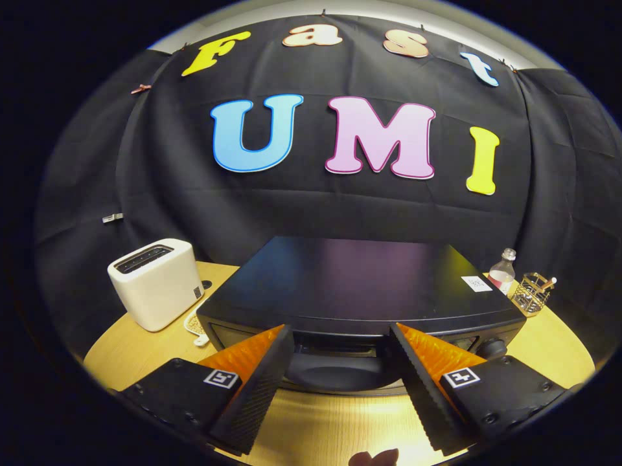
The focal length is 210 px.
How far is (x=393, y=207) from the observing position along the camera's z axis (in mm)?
642

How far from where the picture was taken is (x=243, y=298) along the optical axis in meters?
0.177

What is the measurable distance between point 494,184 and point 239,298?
0.896 meters

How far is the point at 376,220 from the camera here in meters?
0.662

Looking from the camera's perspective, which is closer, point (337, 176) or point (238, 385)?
point (238, 385)

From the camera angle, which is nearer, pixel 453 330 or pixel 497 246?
pixel 453 330

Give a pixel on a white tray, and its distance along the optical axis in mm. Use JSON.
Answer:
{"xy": [195, 323], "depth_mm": 339}

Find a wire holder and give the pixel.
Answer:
(532,293)

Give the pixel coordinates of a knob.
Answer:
[493, 348]

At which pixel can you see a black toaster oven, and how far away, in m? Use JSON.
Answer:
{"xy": [348, 279], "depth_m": 0.208}

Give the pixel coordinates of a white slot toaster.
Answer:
[156, 281]

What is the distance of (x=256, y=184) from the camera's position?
65.8 centimetres

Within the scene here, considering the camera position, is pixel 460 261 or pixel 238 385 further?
pixel 460 261

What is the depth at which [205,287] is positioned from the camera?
50.6cm

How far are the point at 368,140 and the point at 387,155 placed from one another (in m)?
0.081

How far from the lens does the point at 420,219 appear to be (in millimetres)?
643

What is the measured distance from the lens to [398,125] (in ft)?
1.807

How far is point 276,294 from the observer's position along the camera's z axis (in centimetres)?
18.5

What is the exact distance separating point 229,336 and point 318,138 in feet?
2.052

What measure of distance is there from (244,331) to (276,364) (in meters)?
0.059

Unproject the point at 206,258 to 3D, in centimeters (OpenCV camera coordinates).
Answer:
(-41.4, 10.9, 75.8)

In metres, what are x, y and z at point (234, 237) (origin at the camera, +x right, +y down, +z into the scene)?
(-0.271, 0.015, 0.720)

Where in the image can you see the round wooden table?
(127, 353)
